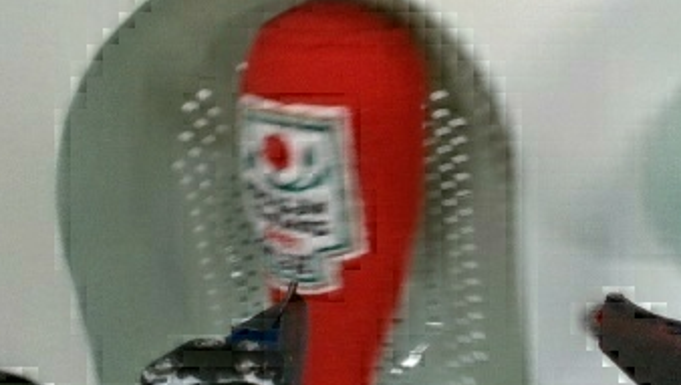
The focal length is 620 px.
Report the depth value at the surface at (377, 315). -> Depth: 253 millimeters.
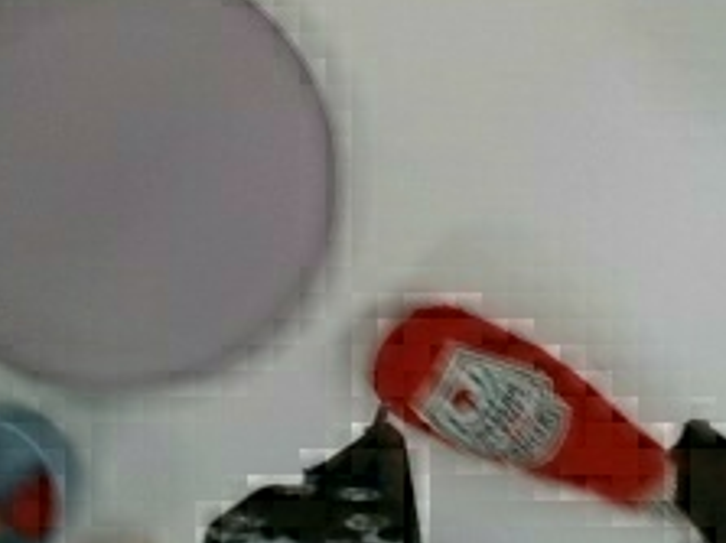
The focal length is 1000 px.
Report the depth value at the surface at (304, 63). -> Depth: 585 millimeters.
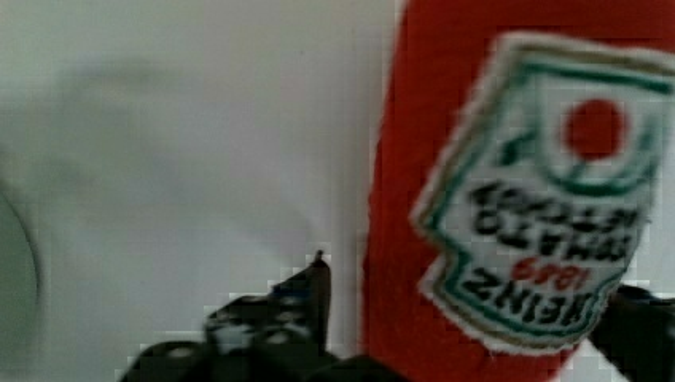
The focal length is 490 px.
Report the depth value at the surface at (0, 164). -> Depth: 168 millimeters.
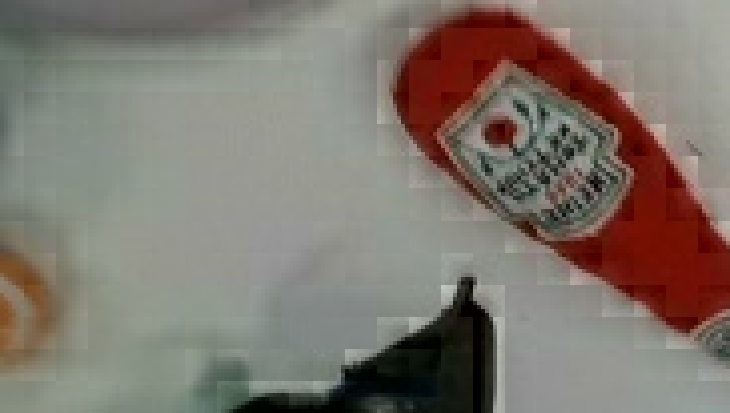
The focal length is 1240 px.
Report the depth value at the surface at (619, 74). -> Depth: 494 millimeters.
